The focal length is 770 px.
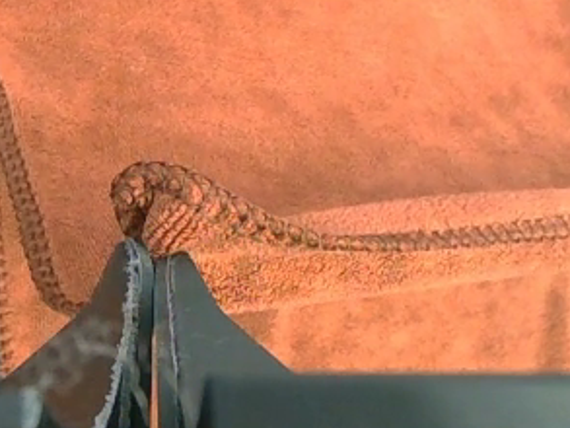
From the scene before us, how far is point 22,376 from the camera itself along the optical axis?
86 millimetres

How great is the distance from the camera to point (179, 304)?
11.2 centimetres

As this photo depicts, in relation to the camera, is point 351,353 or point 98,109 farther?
point 351,353

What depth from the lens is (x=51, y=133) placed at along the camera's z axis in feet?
0.802

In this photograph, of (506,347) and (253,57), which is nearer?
(253,57)

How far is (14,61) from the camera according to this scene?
242mm

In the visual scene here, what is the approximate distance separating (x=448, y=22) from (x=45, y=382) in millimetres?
305

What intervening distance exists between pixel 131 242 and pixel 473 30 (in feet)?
0.836

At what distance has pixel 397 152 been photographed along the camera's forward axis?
0.320 metres

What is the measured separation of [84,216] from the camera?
0.241 m

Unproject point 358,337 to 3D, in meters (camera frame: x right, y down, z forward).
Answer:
(0.029, 0.050, 0.322)

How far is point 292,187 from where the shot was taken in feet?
0.952

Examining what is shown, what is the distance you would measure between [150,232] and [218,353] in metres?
0.062

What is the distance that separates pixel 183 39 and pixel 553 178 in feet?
0.573

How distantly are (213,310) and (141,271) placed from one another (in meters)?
0.027

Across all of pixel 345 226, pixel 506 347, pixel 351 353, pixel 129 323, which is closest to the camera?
pixel 129 323

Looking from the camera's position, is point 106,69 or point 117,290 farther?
point 106,69

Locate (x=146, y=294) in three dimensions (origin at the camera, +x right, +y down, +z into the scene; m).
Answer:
(-0.023, 0.013, 0.127)

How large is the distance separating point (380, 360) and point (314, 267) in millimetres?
155

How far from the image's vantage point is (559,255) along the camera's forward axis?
23.4cm

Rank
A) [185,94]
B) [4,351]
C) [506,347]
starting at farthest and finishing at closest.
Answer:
[506,347], [185,94], [4,351]

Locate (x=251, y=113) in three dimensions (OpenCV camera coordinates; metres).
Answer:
(-0.013, -0.038, 0.289)

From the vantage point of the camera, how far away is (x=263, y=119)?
29.1 centimetres
